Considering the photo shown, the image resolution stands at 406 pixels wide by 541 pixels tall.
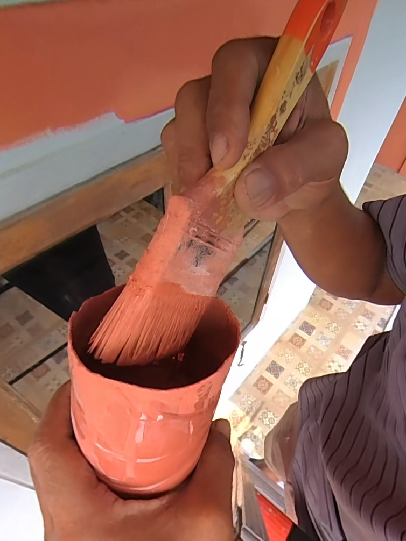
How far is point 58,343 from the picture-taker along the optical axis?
247.1cm

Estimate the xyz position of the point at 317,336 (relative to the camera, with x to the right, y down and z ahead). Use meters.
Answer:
(0.947, 0.547, 2.548)

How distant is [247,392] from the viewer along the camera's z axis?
2.20m

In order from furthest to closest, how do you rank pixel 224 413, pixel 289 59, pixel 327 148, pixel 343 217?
pixel 224 413 → pixel 343 217 → pixel 327 148 → pixel 289 59

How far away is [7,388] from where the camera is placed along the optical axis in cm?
51.1

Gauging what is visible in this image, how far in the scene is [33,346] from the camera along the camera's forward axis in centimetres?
244.9

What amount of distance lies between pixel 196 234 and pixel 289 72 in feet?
0.27

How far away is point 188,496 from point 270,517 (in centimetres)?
38.4

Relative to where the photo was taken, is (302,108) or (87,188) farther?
(87,188)

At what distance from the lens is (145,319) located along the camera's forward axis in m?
0.14

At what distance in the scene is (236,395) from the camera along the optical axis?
222.3 centimetres

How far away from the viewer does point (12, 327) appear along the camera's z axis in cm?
251.0

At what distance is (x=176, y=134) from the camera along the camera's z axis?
16.5 centimetres

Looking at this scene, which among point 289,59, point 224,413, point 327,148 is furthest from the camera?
point 224,413

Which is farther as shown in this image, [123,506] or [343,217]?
[343,217]

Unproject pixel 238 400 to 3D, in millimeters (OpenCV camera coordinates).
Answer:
(251, 917, 2177)

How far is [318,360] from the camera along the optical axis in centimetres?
238.1

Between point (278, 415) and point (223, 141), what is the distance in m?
2.27

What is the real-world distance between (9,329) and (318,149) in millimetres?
2851

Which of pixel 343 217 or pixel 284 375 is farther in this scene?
pixel 284 375

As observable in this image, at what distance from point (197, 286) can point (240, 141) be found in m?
0.07

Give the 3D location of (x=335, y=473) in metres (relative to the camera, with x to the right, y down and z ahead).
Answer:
(0.128, 0.196, 0.293)

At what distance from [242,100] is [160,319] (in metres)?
0.10
